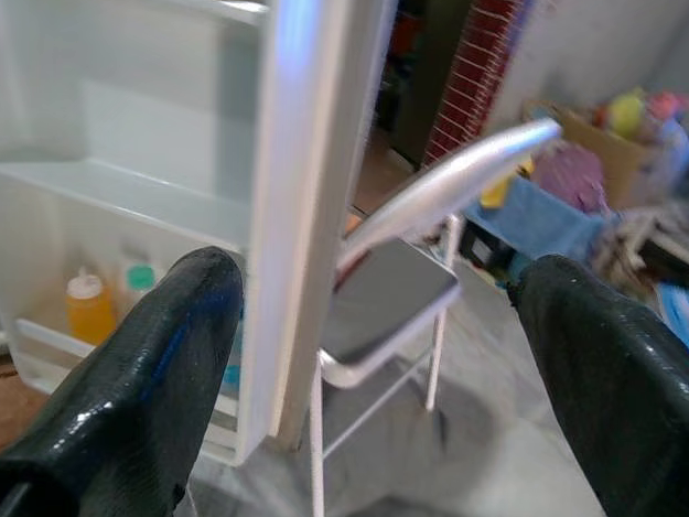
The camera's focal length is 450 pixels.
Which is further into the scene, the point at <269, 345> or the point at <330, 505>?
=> point at <330, 505>
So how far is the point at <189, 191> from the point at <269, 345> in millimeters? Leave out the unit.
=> 172
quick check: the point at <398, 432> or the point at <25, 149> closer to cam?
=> point at <25, 149>
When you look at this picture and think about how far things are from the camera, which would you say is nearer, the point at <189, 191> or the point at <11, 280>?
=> point at <189, 191>
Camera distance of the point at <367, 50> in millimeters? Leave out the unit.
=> 286
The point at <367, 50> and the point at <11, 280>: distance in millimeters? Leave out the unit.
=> 495
